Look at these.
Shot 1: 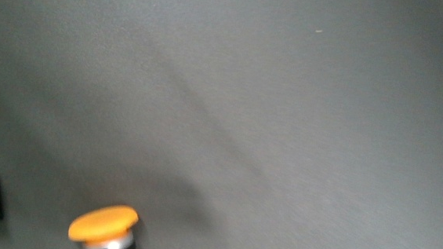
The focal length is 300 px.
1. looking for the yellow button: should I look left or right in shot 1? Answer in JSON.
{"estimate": "left"}
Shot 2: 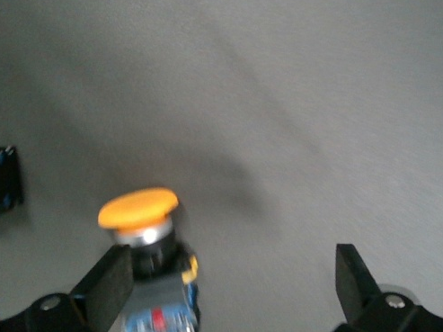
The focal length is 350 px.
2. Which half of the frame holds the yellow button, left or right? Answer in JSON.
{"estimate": "left"}
